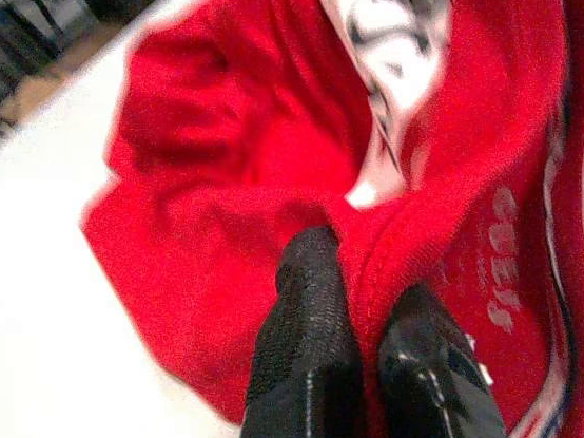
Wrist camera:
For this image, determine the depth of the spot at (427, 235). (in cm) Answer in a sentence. In this image, the depth of the spot at (427, 235) is roughly 6.6 centimetres.
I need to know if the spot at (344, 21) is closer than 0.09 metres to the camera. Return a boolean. false
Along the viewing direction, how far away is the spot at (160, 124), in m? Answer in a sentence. In this image, the depth of the spot at (160, 124) is roughly 0.256 metres.
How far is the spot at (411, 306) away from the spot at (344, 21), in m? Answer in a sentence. The real-world distance between the spot at (411, 306) and the spot at (344, 21) is approximately 0.130 metres.
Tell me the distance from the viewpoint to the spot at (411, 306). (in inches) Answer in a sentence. From the viewpoint of this photo, the spot at (411, 306) is 2.4 inches away.
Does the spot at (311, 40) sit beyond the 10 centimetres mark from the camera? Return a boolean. true
